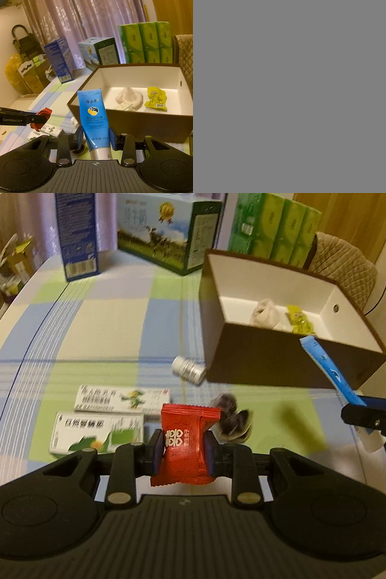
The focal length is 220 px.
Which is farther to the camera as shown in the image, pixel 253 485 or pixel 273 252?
pixel 273 252

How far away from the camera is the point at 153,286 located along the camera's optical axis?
1.548 feet

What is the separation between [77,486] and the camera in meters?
0.06

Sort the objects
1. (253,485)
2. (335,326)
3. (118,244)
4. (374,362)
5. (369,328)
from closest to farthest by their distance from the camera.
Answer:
(253,485) < (374,362) < (369,328) < (335,326) < (118,244)

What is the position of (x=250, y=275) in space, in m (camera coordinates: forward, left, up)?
(0.429, -0.128, 0.239)

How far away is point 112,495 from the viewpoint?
0.199 feet

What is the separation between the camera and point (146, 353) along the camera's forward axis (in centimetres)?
35.7

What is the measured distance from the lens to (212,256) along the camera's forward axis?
39.2 cm

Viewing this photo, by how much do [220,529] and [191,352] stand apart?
336 millimetres

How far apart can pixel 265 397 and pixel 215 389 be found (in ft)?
0.27

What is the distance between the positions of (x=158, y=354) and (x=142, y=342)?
0.04m

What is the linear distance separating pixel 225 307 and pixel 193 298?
7.4cm

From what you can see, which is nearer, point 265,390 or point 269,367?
point 269,367

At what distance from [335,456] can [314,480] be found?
1.005ft

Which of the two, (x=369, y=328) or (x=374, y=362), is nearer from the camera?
(x=374, y=362)

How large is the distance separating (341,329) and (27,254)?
123.8cm

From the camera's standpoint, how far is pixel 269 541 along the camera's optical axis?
0.04m

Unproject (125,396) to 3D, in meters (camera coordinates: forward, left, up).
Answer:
(0.278, 0.088, -0.013)

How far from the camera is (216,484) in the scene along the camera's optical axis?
0.808 feet

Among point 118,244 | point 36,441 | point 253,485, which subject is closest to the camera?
point 253,485

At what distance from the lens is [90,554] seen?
0.118 ft

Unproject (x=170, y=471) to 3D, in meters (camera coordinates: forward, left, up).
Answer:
(0.129, 0.013, -0.053)

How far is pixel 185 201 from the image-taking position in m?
0.35
